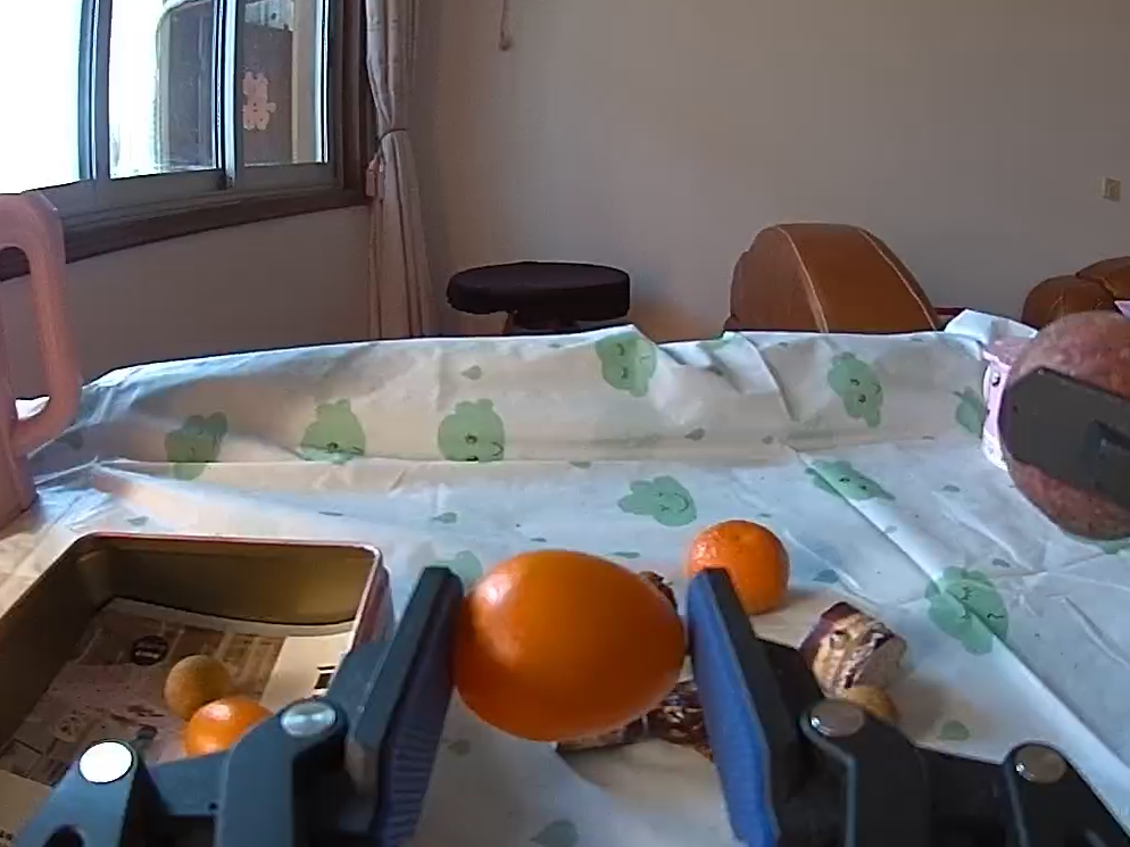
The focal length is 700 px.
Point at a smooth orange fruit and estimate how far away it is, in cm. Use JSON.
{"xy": [565, 640], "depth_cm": 9.9}
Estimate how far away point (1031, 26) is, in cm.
197.5
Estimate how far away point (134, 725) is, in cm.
20.5
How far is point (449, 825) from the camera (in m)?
0.185
